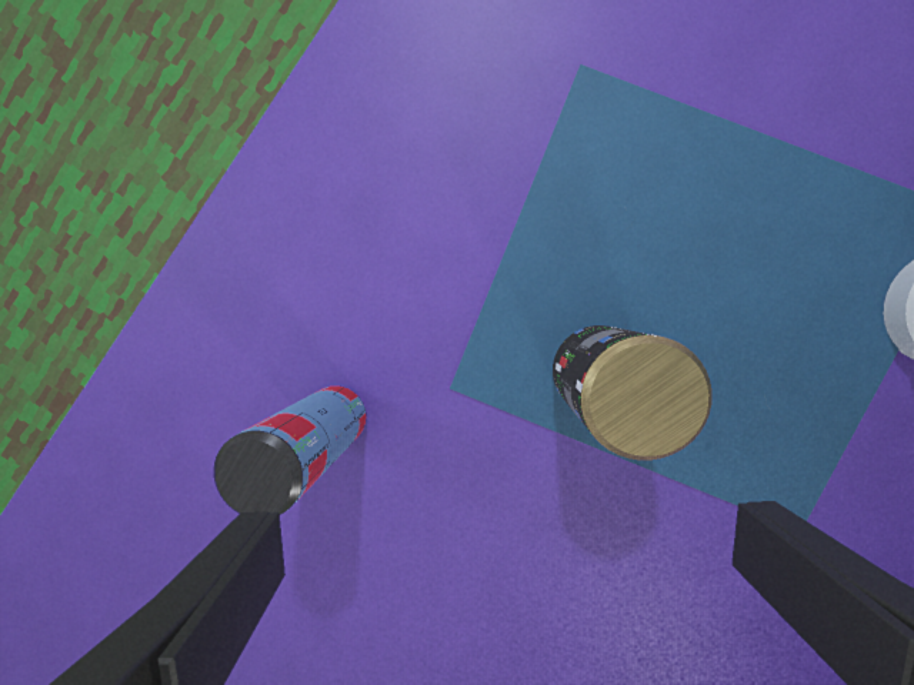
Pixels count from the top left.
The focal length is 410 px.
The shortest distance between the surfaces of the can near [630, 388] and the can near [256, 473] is 164 mm.
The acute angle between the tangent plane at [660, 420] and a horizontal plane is 0 degrees.
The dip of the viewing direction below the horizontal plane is 83 degrees.
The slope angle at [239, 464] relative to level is 0 degrees.
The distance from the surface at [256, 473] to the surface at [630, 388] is 217 mm.
